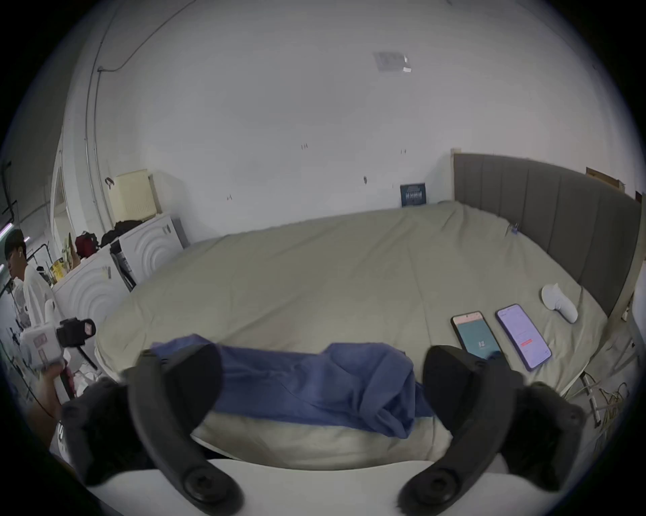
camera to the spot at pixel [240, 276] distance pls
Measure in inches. 26.2
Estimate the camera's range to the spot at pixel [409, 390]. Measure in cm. 20.5
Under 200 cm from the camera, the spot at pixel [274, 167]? yes
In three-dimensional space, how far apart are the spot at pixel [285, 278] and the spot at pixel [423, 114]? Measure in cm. 124.1
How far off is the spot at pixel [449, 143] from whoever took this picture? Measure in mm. 909
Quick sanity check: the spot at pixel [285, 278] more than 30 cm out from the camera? yes
